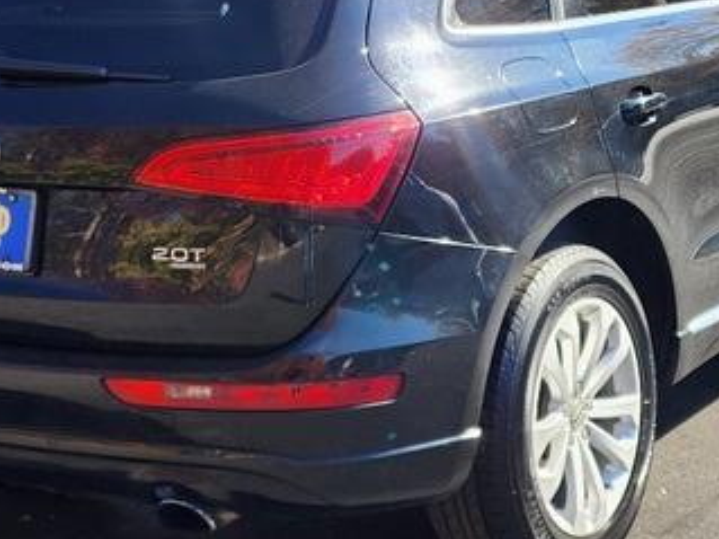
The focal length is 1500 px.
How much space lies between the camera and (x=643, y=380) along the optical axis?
145 inches

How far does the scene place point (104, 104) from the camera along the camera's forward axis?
3027 millimetres

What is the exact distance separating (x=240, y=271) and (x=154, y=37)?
0.56 metres

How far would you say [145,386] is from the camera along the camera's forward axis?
297cm

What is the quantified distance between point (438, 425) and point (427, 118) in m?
0.62

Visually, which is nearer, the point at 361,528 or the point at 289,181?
the point at 289,181

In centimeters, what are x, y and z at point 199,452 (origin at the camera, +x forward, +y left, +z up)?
(298, 31, -36)

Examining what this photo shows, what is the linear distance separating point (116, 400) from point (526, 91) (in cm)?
111

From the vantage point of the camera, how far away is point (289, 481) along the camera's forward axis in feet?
9.77

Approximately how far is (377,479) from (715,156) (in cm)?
145

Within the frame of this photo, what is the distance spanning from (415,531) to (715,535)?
747 mm

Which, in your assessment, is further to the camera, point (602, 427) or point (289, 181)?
point (602, 427)

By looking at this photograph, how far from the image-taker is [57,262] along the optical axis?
306 centimetres

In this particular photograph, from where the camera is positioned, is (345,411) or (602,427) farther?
(602,427)

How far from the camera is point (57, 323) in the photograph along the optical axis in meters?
3.06

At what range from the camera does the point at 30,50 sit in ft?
10.5

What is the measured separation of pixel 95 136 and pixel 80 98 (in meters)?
0.11

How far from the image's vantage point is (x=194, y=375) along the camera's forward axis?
295 centimetres

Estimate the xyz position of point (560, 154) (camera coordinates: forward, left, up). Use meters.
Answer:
(3.32, -0.45, 0.26)

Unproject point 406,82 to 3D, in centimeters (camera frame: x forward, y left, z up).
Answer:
(304, -10, 38)

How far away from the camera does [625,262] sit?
3.79 m
